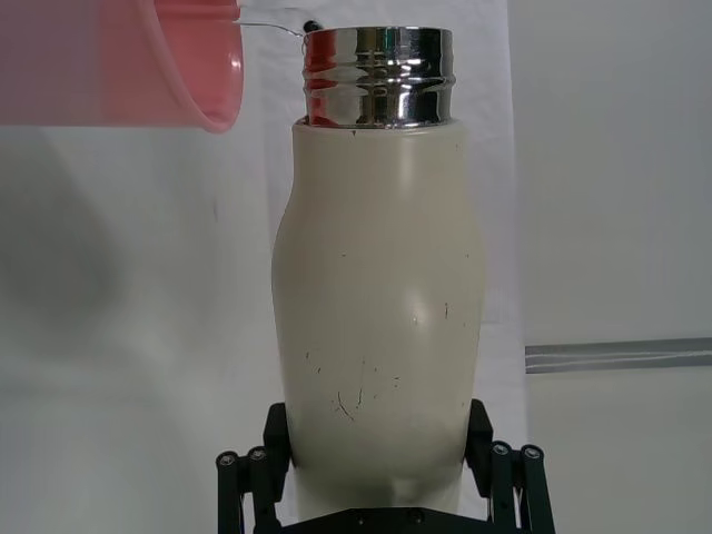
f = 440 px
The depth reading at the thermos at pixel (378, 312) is 12 centimeters.
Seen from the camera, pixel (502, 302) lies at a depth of 53 centimeters.
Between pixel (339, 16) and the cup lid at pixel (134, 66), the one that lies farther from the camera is pixel (339, 16).
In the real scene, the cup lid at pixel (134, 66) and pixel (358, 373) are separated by 10 centimeters, point to point.
